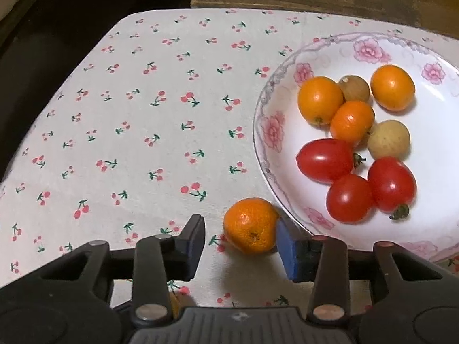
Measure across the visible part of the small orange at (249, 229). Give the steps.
Physical size ≈ 3.4 cm
Opposite edges: (246, 254), (254, 197)
Size in the image = √((254 − 246)² + (254 − 197)²) = 58 px
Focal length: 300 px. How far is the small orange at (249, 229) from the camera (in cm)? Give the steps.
Distance from the camera = focal length × physical size ÷ size in the image = 300 × 3.4 ÷ 58 = 17.6 cm
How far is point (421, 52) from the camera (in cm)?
20.9
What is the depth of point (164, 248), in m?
0.098
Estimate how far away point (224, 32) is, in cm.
29.8
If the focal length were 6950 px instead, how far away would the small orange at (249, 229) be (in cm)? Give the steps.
Distance from the camera = focal length × physical size ÷ size in the image = 6950 × 3.4 ÷ 58 = 407.4 cm
